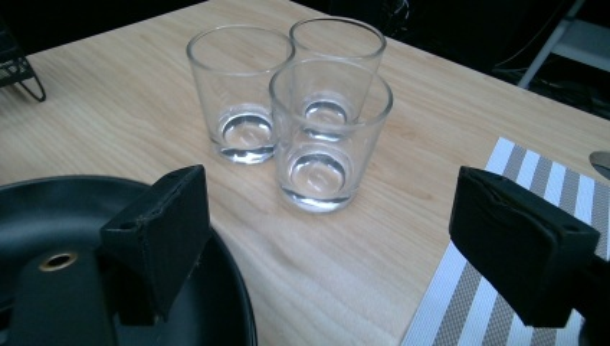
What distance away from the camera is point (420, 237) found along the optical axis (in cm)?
22.0

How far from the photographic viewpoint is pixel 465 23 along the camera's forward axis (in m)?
1.498

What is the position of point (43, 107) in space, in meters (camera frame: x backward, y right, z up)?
(-0.285, -0.240, 0.060)

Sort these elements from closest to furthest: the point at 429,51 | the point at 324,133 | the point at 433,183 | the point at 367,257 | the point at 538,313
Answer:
the point at 538,313 → the point at 324,133 → the point at 367,257 → the point at 433,183 → the point at 429,51

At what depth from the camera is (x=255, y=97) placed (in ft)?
0.678

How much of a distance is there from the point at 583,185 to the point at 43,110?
0.482 meters

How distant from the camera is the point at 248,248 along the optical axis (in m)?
0.204

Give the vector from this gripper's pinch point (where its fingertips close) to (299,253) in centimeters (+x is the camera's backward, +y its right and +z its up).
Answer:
(-9.2, -1.2, -4.6)

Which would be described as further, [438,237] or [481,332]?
[438,237]

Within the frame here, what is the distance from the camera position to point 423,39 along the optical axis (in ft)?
5.882

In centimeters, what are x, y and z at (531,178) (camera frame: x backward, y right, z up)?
(-26.8, 19.6, -0.4)

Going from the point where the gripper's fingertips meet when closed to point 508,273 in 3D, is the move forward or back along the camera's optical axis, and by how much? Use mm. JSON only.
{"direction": "back", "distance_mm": 37}

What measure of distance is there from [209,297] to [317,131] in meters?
0.100

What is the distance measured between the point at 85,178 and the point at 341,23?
0.718 ft

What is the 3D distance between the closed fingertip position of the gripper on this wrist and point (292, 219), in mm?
114

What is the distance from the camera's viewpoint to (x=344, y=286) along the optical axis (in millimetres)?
192

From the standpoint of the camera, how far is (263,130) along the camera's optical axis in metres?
0.233

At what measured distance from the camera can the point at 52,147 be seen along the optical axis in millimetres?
253

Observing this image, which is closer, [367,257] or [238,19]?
[367,257]

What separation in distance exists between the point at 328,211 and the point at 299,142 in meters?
0.069

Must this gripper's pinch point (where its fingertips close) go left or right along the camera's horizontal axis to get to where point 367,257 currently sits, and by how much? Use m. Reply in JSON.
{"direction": "right", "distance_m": 0.033}

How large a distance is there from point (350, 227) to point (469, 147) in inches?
5.99

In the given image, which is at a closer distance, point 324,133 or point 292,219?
point 324,133

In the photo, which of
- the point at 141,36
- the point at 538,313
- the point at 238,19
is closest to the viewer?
the point at 538,313

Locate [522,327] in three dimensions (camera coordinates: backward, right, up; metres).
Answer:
(-0.182, 0.128, -0.091)

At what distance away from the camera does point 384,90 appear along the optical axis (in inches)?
7.49

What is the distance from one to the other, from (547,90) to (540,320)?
6.602ft
